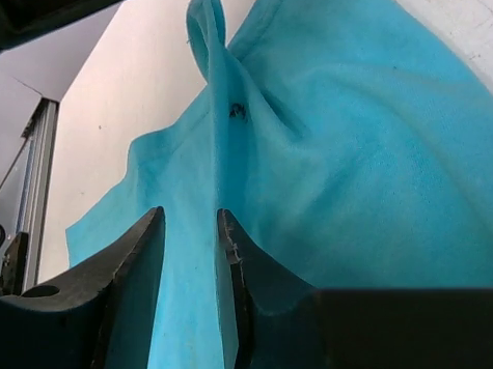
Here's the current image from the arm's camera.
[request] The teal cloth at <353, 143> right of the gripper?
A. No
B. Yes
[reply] B. Yes
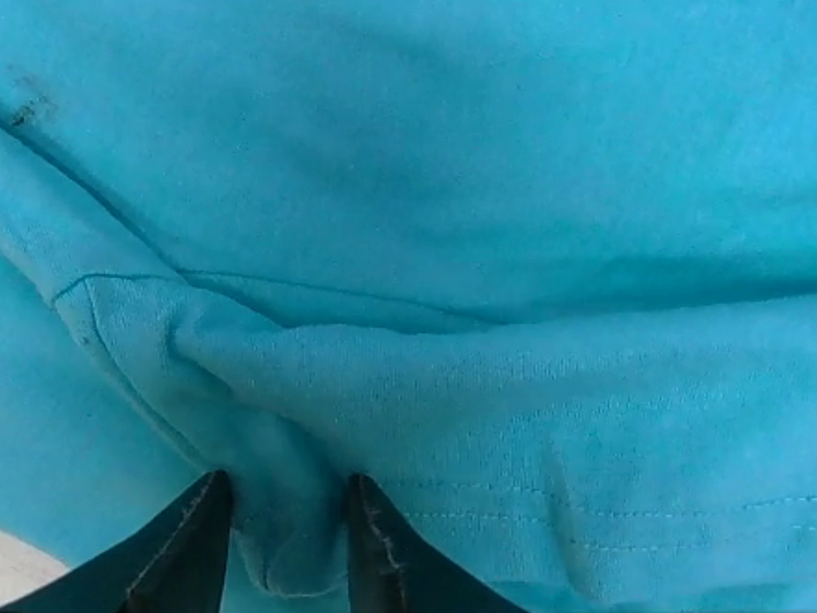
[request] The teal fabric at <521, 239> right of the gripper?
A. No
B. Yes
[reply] B. Yes
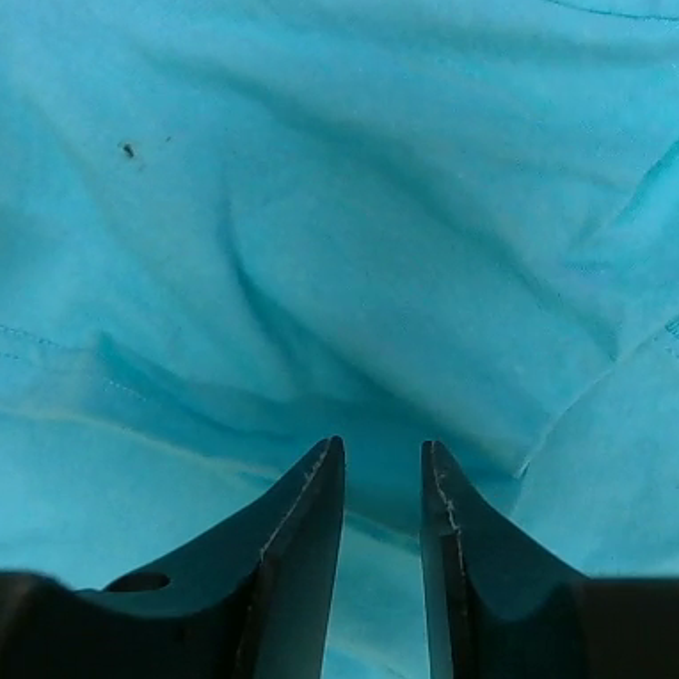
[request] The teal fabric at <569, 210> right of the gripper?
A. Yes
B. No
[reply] A. Yes
